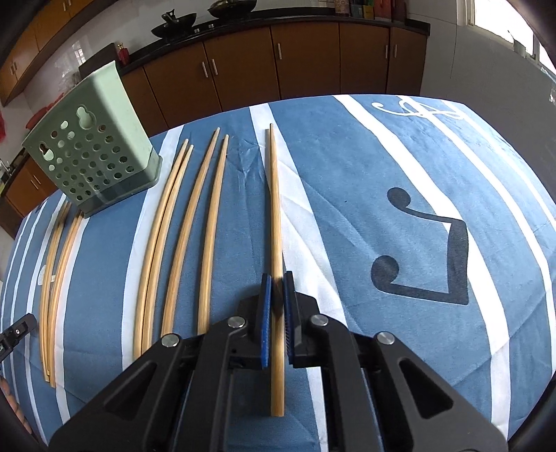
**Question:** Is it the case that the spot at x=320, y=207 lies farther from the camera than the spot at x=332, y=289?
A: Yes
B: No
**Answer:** A

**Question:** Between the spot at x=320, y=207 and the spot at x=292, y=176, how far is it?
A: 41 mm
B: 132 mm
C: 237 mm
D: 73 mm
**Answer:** A

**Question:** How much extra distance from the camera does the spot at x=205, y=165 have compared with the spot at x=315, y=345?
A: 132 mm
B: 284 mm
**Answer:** A

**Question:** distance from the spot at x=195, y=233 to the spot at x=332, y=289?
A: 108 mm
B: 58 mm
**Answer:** A

